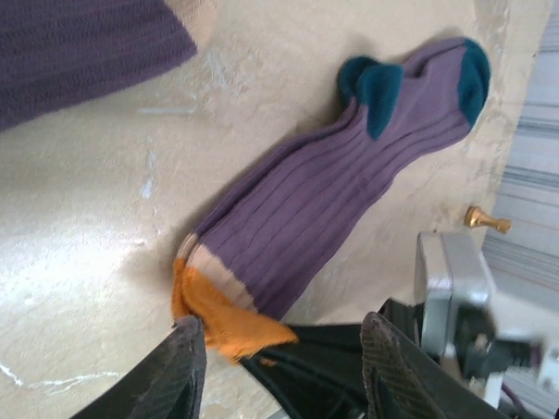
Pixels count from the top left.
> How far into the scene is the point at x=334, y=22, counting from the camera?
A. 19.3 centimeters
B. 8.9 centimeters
A
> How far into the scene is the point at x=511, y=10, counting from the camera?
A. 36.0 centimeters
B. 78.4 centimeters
A
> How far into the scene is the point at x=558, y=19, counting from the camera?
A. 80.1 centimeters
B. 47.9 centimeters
B
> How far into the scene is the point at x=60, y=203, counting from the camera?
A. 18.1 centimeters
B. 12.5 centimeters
B
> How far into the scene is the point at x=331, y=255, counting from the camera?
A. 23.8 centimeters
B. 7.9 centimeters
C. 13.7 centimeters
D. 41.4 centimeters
A
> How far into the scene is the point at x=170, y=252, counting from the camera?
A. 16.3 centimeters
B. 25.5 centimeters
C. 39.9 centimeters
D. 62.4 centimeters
A
